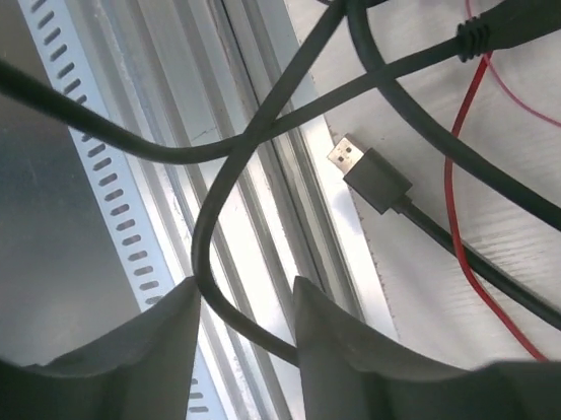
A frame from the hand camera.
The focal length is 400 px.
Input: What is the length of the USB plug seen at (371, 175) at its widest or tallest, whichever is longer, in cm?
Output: 4.0 centimetres
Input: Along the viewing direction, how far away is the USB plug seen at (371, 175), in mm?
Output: 190 millimetres
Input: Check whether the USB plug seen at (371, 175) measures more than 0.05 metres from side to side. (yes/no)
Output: no
